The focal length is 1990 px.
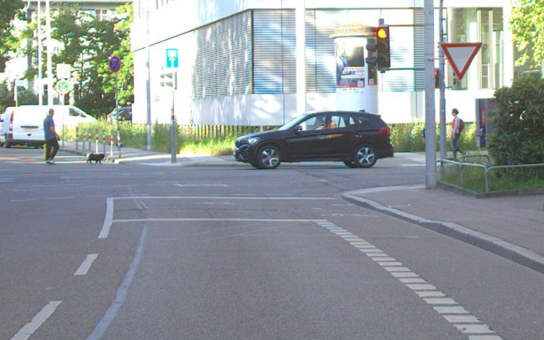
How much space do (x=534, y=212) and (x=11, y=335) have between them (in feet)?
48.3

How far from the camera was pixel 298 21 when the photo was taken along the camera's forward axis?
73093 millimetres

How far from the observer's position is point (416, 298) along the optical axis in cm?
1625

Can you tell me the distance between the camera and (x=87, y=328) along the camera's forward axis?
1408cm

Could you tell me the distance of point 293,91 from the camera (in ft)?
240

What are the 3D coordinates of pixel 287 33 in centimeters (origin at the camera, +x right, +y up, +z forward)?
(54, 500, 7302)

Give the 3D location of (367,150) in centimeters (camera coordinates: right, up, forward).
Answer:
(265, 53, 5482)

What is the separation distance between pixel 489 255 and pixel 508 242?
119cm

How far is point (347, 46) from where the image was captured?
241 feet

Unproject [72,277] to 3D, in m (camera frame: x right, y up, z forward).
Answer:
(-1.91, -1.01, 19.03)

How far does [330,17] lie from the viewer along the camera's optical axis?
240 ft

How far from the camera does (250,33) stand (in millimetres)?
77622

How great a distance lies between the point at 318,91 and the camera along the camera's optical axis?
69.2 metres

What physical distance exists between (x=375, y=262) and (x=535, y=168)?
48.7 feet

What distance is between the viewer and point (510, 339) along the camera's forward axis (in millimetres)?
13275
